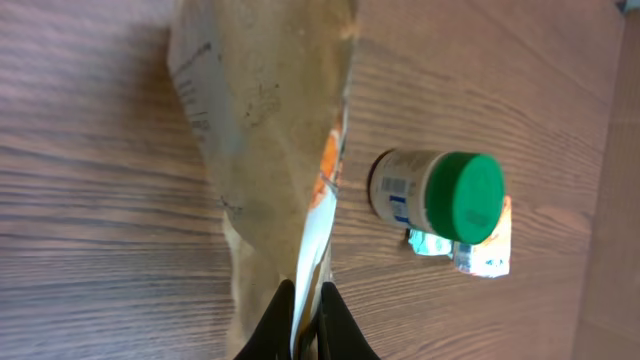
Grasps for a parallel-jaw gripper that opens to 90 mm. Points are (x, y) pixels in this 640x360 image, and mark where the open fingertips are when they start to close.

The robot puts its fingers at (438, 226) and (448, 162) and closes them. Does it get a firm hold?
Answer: No

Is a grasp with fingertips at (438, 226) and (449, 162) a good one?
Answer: No

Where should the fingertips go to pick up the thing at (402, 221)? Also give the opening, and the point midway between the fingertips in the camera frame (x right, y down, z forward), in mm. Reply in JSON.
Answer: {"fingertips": [[435, 249], [451, 139]], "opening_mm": 87, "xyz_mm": [99, 13, 252]}

